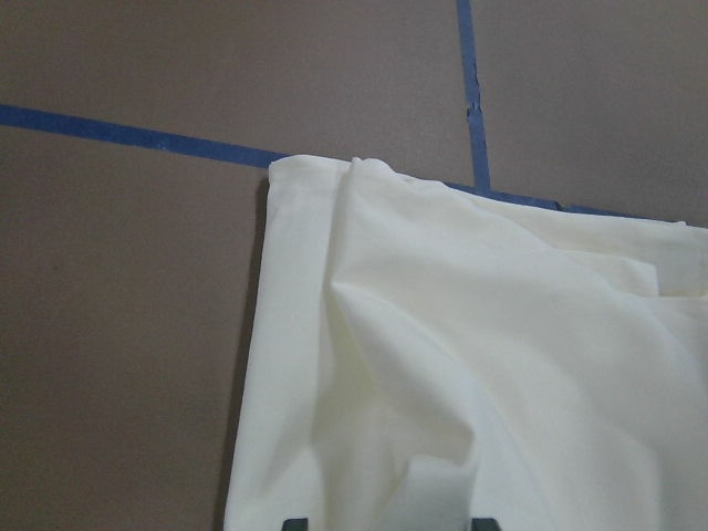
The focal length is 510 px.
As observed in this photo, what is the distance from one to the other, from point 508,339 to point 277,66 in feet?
0.597

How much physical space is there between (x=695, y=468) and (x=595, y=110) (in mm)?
217

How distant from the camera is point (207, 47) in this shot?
26.3cm

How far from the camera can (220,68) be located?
10.26 inches

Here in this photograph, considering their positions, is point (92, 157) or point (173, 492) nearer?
point (173, 492)

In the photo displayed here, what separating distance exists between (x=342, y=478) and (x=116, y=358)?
10.0cm

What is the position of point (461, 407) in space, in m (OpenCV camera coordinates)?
(0.040, 0.052, 0.193)

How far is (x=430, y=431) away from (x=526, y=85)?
9.12 inches

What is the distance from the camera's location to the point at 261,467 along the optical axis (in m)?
0.199

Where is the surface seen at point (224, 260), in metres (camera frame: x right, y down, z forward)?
(-0.057, -0.004, 0.226)

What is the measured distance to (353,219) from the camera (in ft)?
0.772

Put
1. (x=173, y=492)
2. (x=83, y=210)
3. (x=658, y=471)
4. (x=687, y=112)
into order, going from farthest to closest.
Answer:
(x=687, y=112) > (x=658, y=471) > (x=83, y=210) > (x=173, y=492)

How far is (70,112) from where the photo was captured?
0.756 feet

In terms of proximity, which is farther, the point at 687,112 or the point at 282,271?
the point at 687,112

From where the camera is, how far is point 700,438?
25.2 cm

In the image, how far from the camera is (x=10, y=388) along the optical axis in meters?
0.188

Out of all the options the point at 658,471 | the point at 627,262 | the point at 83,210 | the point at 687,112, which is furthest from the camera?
the point at 687,112

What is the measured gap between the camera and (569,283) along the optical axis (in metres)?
0.252

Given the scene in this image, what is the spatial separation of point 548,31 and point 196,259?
0.923 ft

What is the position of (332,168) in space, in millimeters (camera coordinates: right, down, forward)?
(-11, -47, 245)

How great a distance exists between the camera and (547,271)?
0.251 meters

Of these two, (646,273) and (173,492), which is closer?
(173,492)

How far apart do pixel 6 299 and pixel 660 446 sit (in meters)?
0.297
